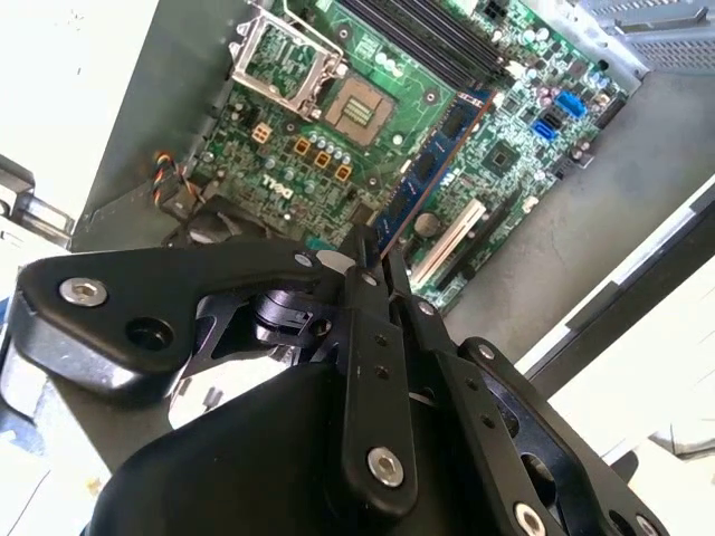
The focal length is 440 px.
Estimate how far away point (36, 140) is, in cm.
20.2
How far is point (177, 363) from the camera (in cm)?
6.9
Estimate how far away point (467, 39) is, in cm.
29.9
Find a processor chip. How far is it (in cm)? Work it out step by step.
Position in the image: (361, 108)
Opposite edges: (344, 134), (374, 87)
Apparent size = √((374 − 344)² + (134 − 87)²) = 56 px
Physical size ≈ 4.0 cm
Distance from the camera = focal length × physical size ÷ apparent size = 440 × 4.0 ÷ 56 = 31.4 cm
